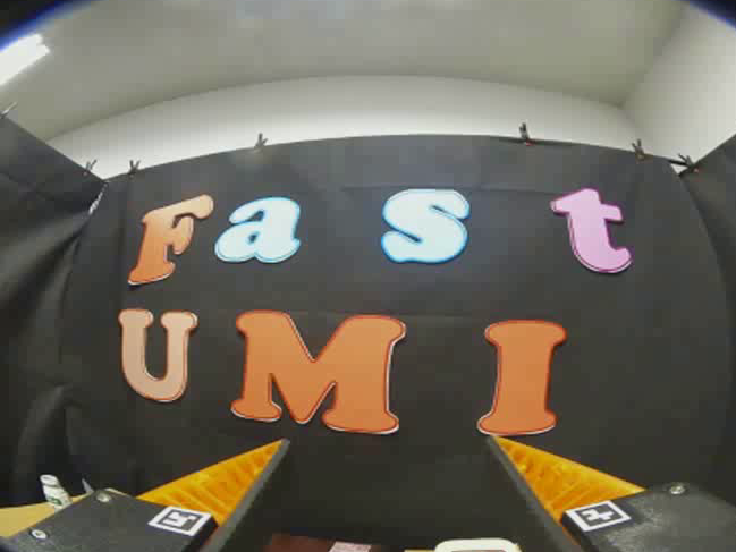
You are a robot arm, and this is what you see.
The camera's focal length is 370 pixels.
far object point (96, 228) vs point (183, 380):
Point (96, 228)
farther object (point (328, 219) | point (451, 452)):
Point (328, 219)
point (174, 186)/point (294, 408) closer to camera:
Point (294, 408)
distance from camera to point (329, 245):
31.3 in
